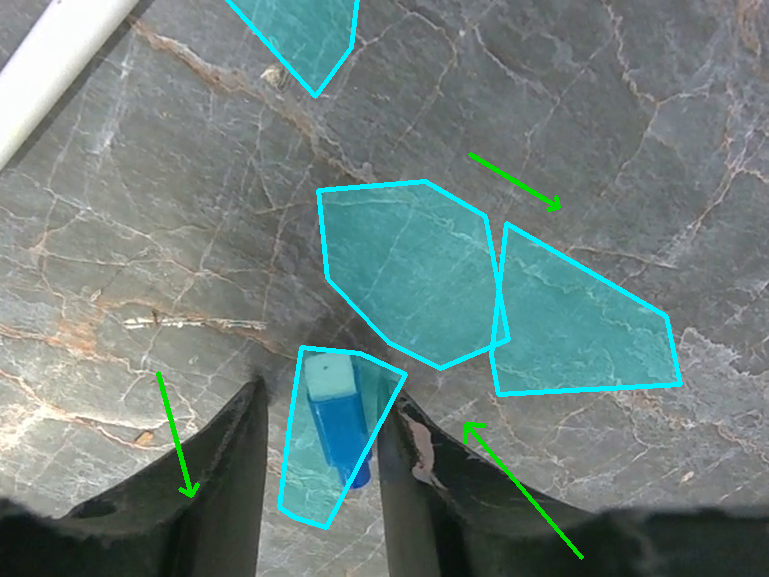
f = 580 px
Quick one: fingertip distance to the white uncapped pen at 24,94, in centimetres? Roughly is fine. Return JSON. {"answer_cm": 9}
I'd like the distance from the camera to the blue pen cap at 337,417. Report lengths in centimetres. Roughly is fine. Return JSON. {"answer_cm": 14}
